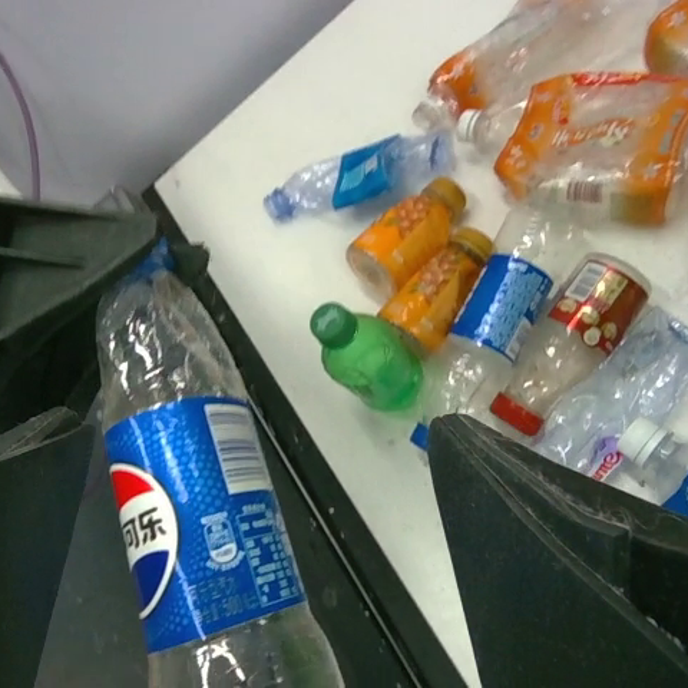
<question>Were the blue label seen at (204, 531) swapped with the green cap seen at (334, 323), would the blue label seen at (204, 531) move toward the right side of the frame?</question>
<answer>yes</answer>
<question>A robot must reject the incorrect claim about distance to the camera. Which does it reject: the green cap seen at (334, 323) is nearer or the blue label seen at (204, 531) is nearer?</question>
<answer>the green cap is nearer</answer>
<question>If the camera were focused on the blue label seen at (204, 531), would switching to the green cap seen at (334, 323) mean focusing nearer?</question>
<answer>no</answer>
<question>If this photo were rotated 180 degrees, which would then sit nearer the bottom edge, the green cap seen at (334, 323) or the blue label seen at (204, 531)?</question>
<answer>the green cap</answer>
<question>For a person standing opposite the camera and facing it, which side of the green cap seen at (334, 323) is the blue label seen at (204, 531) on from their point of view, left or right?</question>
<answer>right</answer>
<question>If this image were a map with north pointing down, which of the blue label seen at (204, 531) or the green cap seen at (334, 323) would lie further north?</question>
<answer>the blue label</answer>
